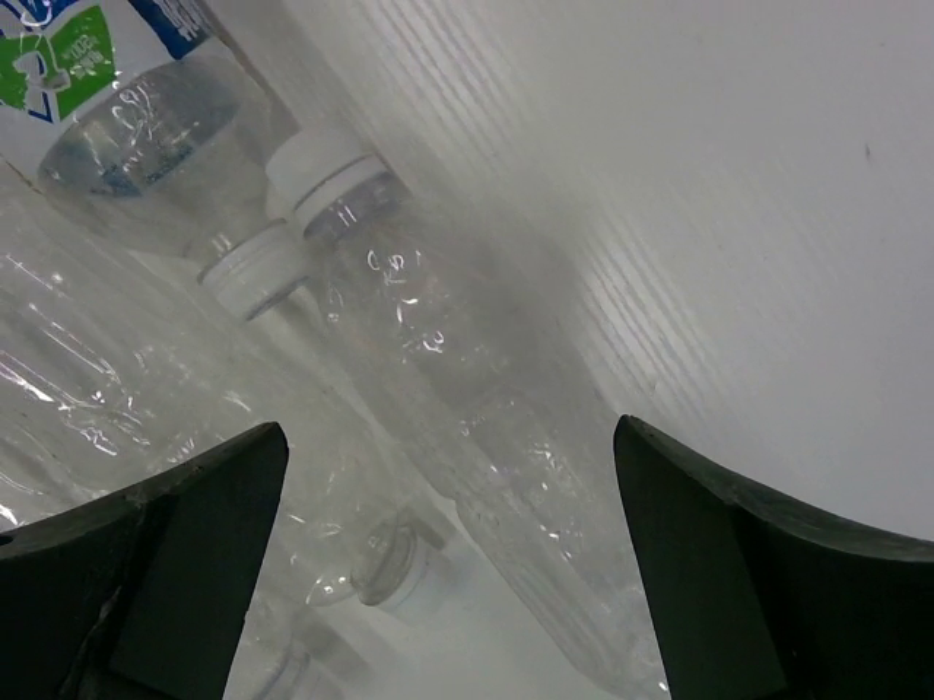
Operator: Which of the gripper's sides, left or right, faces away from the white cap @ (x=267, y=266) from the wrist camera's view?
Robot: right
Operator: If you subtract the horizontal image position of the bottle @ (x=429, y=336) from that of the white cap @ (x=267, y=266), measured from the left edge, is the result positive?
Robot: no
